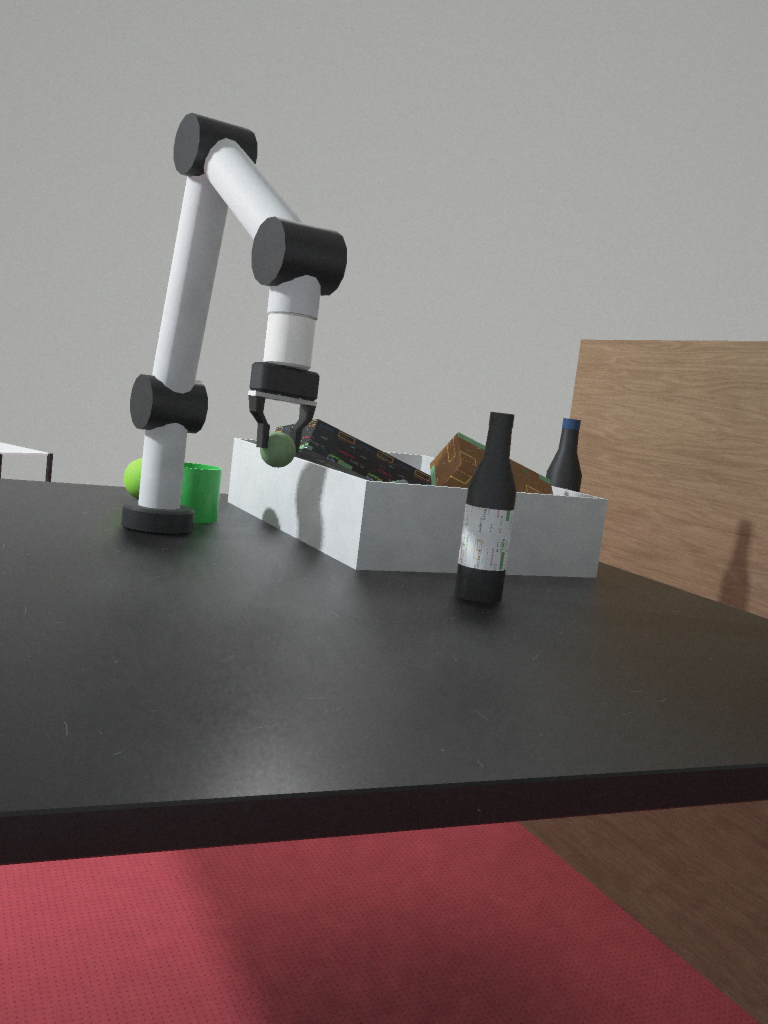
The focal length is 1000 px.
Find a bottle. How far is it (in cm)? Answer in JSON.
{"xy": [488, 518], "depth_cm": 121.0}
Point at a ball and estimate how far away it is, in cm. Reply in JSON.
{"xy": [278, 450], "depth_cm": 117.5}
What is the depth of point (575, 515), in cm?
147.6
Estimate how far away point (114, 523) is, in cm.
147.3
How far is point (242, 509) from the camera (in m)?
1.788
